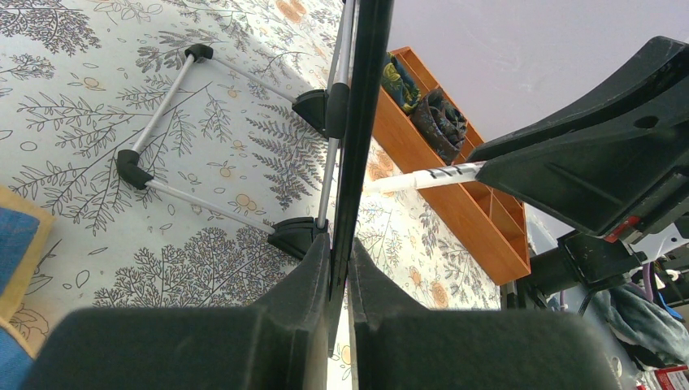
Which of these two is further from the camera: the spot at (314, 244), the marker at (430, 175)?
Answer: the marker at (430, 175)
What's the camera depth reading for the spot at (251, 275) in millimetres?
Answer: 232 mm
Which one is deeper in the image, the spot at (131, 16) or the spot at (65, 136)?
Answer: the spot at (131, 16)
Can you see whether the spot at (435, 278) or the spot at (19, 309) is farther from the camera?
Answer: the spot at (435, 278)
Is the spot at (599, 251) in excess of 200 mm from the lens? Yes or no?
Answer: yes
What's the length of the vector from the spot at (251, 275) to the marker at (430, 175) in millimetres?
Answer: 132 mm
